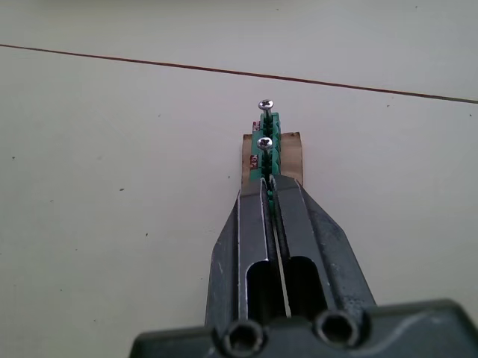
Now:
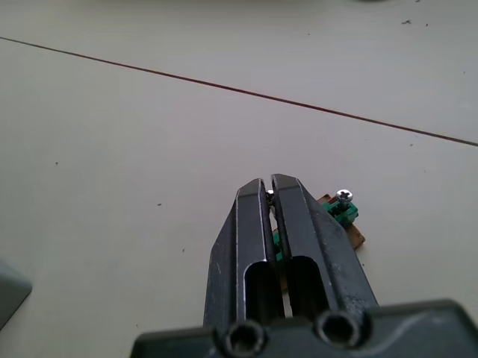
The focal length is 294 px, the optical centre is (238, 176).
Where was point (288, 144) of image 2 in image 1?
hidden
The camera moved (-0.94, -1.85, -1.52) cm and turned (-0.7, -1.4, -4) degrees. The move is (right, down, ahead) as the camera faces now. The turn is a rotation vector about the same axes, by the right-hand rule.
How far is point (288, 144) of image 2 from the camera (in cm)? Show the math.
Same point in image 1: hidden, so can't triangulate
Estimated depth ≈ 17.5 cm
